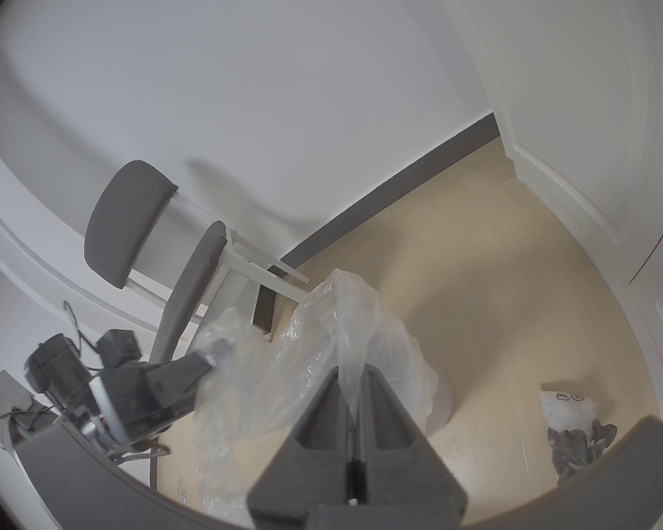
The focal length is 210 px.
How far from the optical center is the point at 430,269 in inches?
20.21

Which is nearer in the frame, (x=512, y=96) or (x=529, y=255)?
(x=512, y=96)

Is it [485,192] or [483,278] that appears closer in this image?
[483,278]

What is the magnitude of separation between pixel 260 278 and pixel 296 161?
424 mm

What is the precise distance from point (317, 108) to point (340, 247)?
50.6cm

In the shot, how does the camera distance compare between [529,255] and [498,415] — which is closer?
[498,415]

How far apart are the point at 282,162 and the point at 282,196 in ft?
0.422

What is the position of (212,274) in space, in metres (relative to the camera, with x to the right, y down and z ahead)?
(-0.202, 0.018, 0.340)

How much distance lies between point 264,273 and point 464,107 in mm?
714

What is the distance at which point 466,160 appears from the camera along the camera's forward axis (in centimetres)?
57.3

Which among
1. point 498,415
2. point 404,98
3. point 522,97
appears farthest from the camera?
point 404,98

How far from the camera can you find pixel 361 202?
29.54 inches

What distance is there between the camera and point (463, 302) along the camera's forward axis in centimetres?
41.5

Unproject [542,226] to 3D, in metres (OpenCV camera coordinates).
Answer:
(0.468, -0.083, 0.334)

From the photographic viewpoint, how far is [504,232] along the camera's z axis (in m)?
0.403

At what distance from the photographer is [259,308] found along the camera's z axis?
0.937 metres

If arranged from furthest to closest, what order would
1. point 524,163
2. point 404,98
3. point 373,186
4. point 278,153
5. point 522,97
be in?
point 373,186
point 278,153
point 404,98
point 524,163
point 522,97

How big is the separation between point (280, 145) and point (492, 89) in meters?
0.569

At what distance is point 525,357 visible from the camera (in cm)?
27.7

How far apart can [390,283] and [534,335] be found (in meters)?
0.382

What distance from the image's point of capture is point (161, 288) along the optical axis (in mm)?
646

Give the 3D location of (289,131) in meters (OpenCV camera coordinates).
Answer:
(-0.132, -0.388, 0.558)

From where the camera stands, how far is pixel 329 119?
0.530 meters
